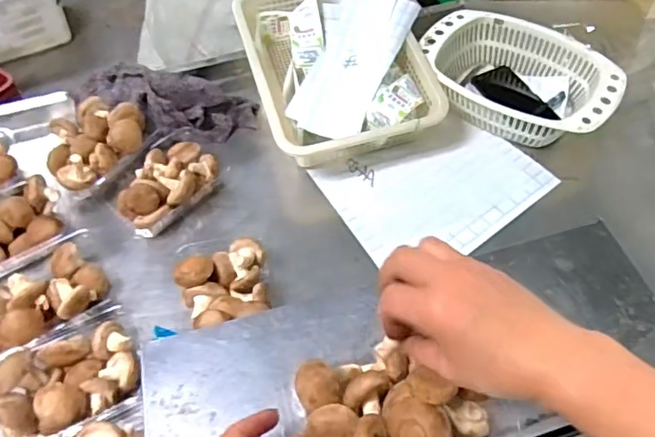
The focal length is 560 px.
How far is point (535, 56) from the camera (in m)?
0.872
